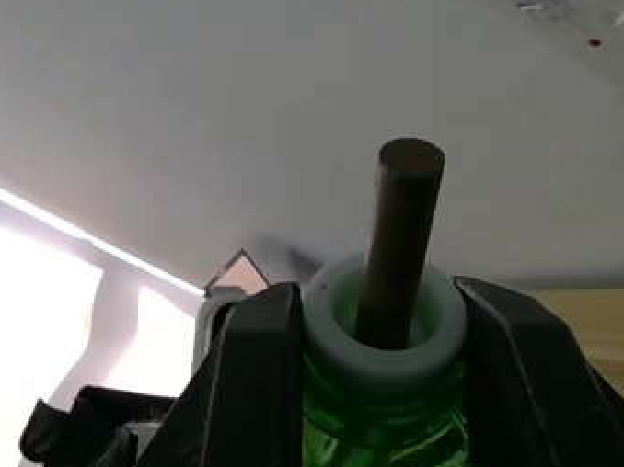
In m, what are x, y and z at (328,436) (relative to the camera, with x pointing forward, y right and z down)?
(0.092, 0.002, 0.026)

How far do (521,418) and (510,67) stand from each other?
0.283 m

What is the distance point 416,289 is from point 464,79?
0.963 ft

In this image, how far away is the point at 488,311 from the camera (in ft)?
0.282

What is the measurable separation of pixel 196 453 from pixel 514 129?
349 mm

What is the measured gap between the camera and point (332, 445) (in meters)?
0.093

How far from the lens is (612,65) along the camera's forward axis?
0.820 feet

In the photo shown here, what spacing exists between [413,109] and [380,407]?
351 mm

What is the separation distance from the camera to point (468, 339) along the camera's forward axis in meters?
0.089

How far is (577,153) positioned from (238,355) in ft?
1.117

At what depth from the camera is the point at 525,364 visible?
0.243ft

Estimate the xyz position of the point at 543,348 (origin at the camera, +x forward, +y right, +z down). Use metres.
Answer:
(0.076, 0.025, 0.012)

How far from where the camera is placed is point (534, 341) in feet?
0.254

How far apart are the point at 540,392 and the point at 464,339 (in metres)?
0.019

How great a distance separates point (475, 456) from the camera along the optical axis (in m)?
0.086

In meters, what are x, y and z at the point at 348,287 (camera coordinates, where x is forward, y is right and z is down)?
(0.095, 0.005, 0.007)

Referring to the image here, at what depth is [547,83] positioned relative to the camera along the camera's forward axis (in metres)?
0.326

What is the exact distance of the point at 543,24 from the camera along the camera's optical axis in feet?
0.802
